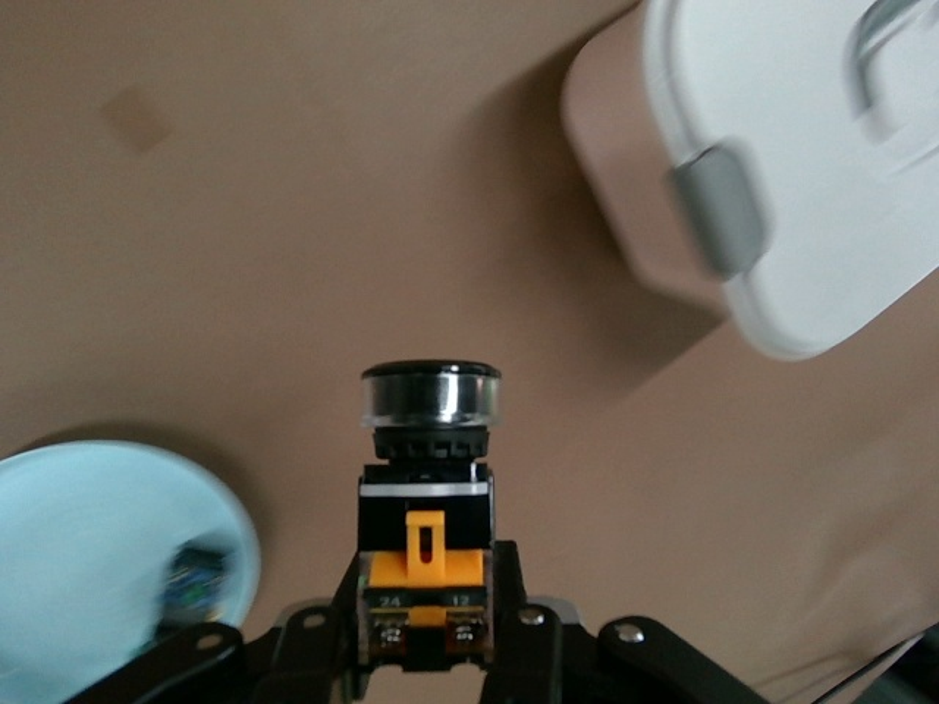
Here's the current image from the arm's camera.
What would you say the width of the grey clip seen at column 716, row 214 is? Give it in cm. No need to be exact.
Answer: 3 centimetres.
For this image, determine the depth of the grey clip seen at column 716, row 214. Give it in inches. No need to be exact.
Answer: 11 inches.
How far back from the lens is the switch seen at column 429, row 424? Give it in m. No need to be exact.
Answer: 0.12 metres.
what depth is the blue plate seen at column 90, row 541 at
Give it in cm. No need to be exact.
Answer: 36 centimetres.
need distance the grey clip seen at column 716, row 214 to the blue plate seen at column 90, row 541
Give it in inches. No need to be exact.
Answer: 16 inches.
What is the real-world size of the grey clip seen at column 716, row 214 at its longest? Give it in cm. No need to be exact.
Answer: 6 centimetres.
